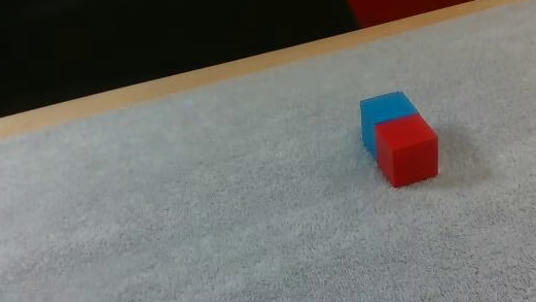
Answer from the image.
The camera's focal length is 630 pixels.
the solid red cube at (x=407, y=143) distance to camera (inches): 19
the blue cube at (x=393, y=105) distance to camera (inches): 21
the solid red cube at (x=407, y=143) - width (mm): 52
